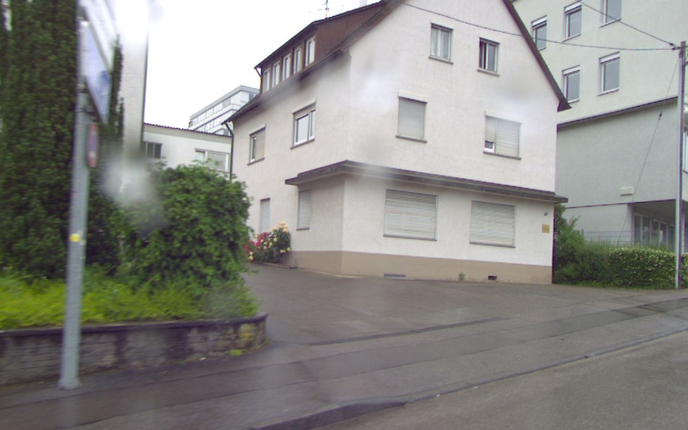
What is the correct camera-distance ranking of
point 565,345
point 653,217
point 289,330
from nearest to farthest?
point 289,330
point 565,345
point 653,217

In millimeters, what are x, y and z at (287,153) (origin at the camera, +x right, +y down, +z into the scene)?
(-2207, -2288, 21866)

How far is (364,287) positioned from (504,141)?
1000 cm

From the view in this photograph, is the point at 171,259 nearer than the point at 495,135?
Yes

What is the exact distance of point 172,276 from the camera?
22.7 feet

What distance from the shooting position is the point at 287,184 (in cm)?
2162

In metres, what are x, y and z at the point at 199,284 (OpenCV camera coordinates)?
(-1.82, 0.85, 6.97)

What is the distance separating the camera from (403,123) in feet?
63.9

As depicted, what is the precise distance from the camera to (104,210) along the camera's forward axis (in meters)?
8.02

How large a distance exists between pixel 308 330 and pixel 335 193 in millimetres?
10436

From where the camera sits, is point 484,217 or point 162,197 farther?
point 484,217

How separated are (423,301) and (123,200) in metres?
7.64

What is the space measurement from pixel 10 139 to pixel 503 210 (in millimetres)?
17636

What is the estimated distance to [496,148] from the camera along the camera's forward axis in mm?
21633

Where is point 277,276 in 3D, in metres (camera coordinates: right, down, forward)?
(-1.89, 1.67, 15.93)

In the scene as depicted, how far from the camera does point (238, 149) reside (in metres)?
26.4

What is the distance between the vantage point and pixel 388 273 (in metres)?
18.9

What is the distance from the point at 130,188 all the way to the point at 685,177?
24.6m

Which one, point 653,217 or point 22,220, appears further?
point 653,217

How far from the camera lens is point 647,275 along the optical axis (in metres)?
21.6

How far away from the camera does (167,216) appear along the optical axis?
22.4 feet

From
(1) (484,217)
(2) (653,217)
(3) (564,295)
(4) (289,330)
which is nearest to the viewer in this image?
(4) (289,330)

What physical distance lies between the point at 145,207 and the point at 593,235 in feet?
84.2
